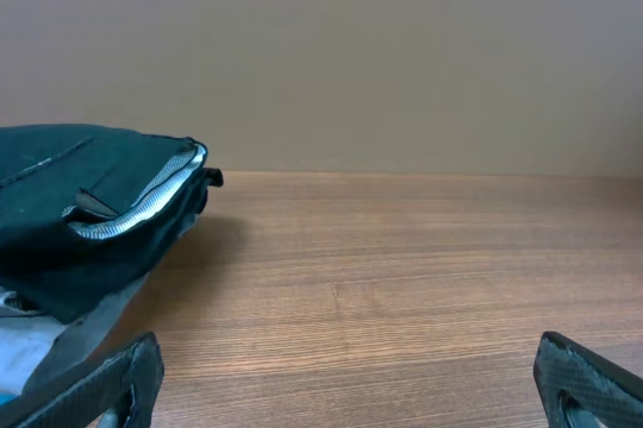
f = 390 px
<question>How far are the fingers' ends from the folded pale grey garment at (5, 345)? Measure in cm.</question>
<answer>23 cm</answer>
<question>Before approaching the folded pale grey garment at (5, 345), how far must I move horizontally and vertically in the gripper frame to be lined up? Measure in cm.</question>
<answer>left 19 cm, then down 9 cm</answer>
